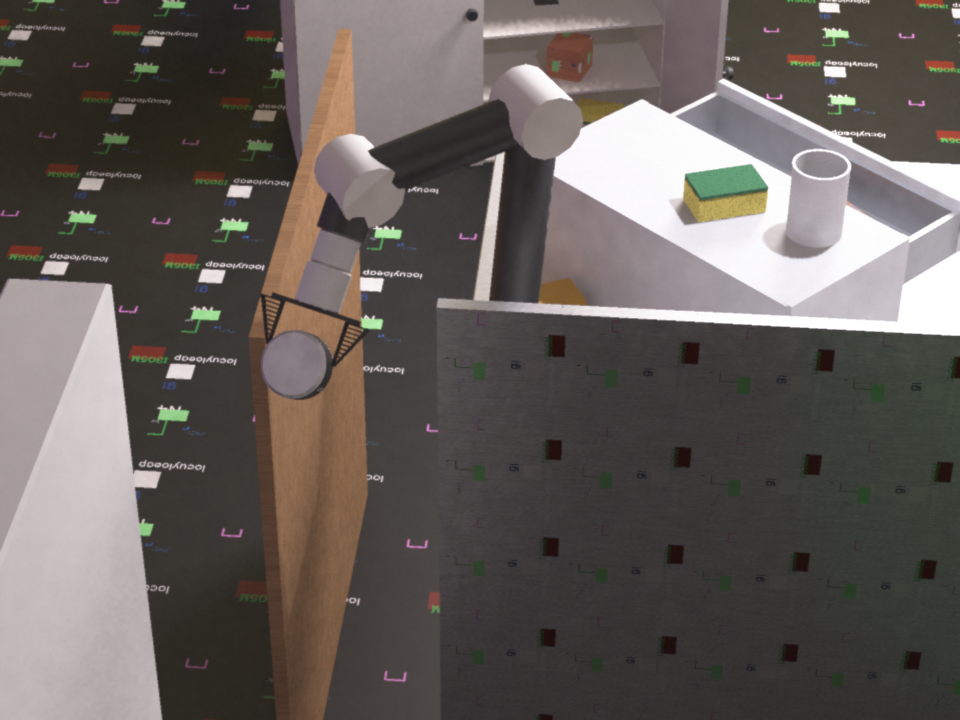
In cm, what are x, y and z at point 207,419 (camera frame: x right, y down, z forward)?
(-51.5, 11.2, 415.5)

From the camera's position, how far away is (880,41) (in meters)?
5.368

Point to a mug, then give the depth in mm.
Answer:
(817, 198), 2839 mm

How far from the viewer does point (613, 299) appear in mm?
3038

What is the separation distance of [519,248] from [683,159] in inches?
16.32

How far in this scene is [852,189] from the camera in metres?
3.138

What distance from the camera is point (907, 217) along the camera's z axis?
3079mm

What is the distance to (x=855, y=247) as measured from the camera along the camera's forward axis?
288.4 cm

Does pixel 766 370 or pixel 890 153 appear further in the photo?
pixel 890 153

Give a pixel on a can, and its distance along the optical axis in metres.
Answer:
(296,365), 2.699 metres

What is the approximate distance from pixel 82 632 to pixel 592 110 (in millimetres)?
3040

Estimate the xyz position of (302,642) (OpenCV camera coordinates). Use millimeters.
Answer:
(-262, 417, 3249)

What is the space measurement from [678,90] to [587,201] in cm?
178.9

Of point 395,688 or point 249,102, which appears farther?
point 249,102

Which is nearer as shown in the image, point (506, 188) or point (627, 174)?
point (506, 188)

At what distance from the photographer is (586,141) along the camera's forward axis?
3.099m

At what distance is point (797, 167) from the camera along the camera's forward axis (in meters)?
2.878

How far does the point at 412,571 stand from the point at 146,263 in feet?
3.652

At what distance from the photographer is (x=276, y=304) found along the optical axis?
8.943 feet
